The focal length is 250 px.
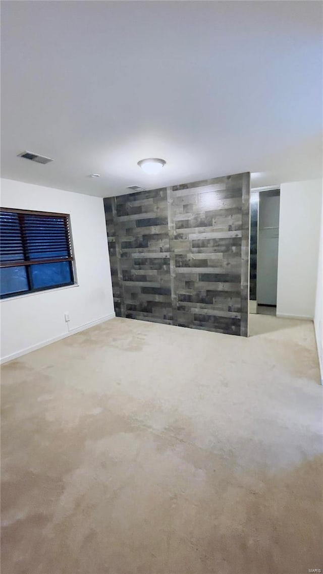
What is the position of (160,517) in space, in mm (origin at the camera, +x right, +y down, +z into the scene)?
(-7, 1263, 1370)

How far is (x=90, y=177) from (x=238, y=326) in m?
3.04

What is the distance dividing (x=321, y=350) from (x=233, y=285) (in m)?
1.45

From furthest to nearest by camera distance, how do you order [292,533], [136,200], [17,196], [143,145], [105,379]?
[136,200] → [17,196] → [105,379] → [143,145] → [292,533]

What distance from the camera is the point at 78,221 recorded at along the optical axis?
436cm

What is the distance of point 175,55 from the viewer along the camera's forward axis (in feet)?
4.15

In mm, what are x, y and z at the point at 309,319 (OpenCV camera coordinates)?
(2656, 584, 4480)

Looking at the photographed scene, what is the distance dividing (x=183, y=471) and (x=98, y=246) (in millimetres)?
3927

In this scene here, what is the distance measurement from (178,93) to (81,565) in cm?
262

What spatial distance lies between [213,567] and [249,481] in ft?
1.65

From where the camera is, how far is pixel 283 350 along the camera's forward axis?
3322 mm

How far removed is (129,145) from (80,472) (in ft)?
8.73

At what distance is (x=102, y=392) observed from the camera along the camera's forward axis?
2586mm

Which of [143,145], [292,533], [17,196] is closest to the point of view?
[292,533]

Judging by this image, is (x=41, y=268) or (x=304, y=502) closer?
(x=304, y=502)

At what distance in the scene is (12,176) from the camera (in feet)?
10.5

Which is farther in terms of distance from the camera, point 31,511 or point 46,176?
point 46,176

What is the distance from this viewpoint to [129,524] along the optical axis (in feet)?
4.40

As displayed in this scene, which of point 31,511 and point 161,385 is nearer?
point 31,511

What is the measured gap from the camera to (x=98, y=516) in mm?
1396

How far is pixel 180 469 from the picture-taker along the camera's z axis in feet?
5.43

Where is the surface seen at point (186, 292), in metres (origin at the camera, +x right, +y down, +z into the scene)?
(0.43, 0.09, 4.23)

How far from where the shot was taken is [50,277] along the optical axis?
13.3 feet
